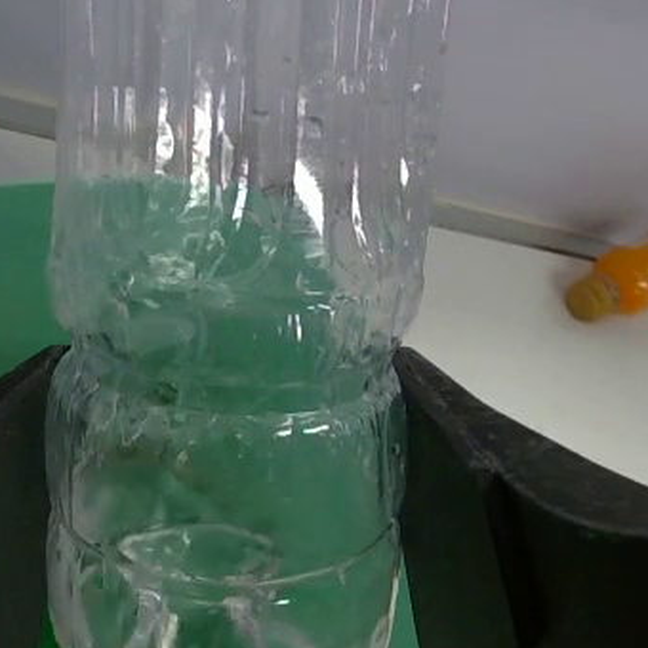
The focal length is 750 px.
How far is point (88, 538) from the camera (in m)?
0.111
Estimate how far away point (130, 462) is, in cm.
10.9
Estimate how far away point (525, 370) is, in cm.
62.5
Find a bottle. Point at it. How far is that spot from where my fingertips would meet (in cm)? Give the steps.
Where the fingertips would meet: at (229, 360), depth: about 14.9 cm
Bottle: at (627, 279), depth: about 64.2 cm
Ahead = object depth - fingertip depth = 64.2 - 14.9 = 49.3 cm
Right of the fingertips: about 32.6 cm
Down from the fingertips: about -1.6 cm
Straight-line distance = sqrt(ahead^2 + right^2 + down^2) = sqrt(49.3^2 + 32.6^2 + (-1.6)^2) = 59.1 cm
